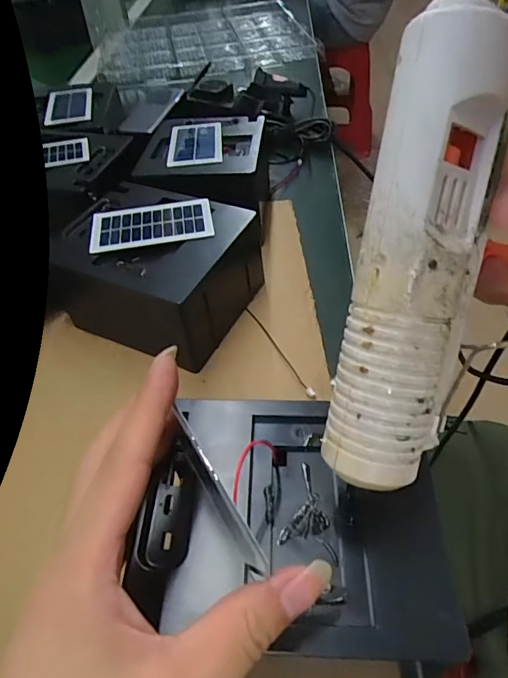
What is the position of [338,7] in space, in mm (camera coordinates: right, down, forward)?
(312, -1223, 1700)

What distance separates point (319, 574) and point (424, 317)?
9.8 cm

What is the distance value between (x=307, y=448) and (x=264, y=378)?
0.118 m

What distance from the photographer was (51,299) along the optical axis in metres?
0.383

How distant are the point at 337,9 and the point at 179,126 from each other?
1.619 metres

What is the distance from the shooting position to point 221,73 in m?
0.786

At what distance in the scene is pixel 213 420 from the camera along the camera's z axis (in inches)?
9.61

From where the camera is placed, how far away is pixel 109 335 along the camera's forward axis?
386 millimetres

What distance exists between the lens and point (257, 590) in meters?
0.158

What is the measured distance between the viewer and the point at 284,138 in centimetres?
58.3

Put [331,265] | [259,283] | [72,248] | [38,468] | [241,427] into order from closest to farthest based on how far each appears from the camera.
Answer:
[241,427] < [38,468] < [72,248] < [259,283] < [331,265]

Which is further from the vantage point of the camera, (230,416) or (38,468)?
(38,468)

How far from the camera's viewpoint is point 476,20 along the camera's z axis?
14.5cm

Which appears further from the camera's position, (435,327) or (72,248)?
(72,248)

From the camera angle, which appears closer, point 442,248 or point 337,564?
point 442,248

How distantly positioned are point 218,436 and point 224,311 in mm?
173

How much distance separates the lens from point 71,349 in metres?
0.377

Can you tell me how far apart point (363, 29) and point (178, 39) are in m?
1.214

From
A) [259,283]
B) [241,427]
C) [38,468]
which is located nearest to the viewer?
[241,427]

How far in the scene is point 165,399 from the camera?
7.12 inches

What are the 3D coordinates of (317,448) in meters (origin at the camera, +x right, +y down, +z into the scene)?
(0.033, 0.057, 0.239)

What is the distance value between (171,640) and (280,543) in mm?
73

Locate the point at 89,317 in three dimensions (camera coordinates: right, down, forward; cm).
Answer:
(-13.8, -1.8, 38.6)
